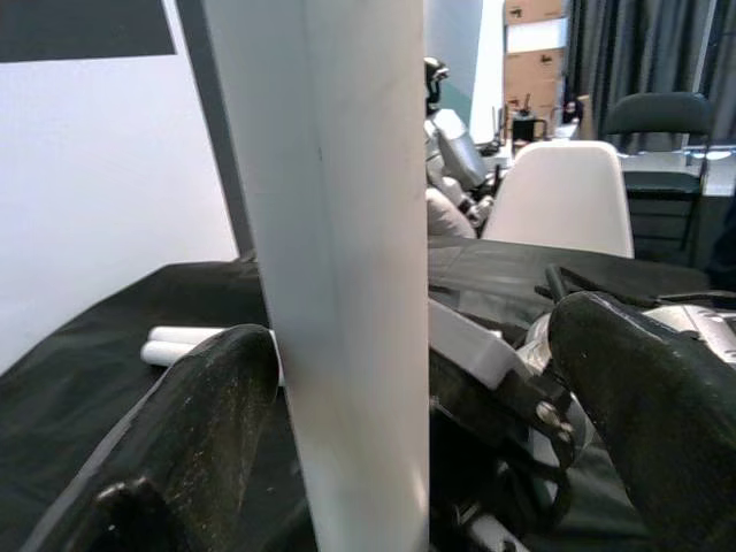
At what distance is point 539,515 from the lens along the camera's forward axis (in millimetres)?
152

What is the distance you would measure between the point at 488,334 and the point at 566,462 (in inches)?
1.90

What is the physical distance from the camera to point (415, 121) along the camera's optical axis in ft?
0.241

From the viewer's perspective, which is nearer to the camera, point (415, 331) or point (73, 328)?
point (415, 331)

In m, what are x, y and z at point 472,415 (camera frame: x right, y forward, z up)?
(0.030, 0.136, -0.040)

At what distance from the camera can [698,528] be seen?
61mm

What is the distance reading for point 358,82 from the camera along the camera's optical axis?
0.063 m

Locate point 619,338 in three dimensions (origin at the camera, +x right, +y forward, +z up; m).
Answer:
(0.044, 0.081, -0.011)

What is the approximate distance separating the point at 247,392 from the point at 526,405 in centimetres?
8.3

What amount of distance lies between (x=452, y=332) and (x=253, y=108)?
87mm

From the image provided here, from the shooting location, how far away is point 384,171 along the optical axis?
0.071 metres

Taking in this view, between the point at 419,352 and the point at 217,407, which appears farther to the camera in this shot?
the point at 419,352

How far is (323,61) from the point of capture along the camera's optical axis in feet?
0.201

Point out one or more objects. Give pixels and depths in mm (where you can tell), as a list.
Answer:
- white chair (558, 189): 867 mm
- dark chair (650, 127)
- leg (346, 288): 77 mm

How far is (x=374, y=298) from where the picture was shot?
79 mm

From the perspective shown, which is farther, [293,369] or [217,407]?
[293,369]

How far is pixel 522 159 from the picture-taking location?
0.890m
